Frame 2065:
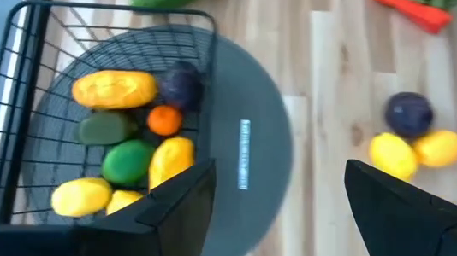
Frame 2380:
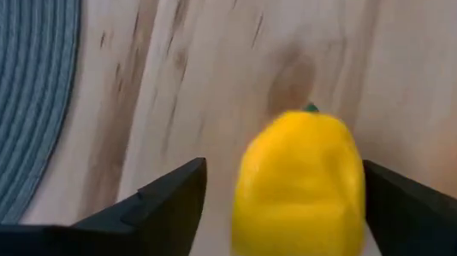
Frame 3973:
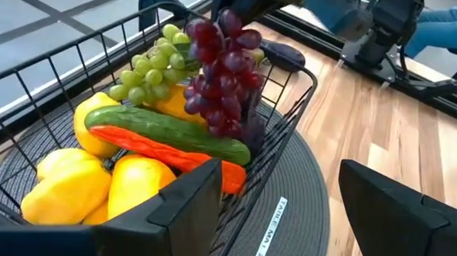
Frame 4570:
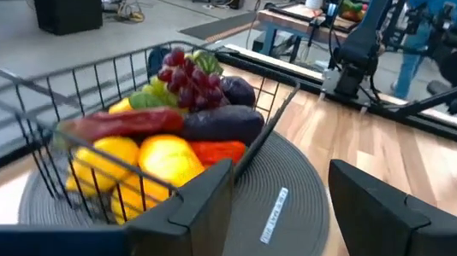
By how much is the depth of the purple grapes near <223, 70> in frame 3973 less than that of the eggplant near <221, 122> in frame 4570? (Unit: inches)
2.4 inches.
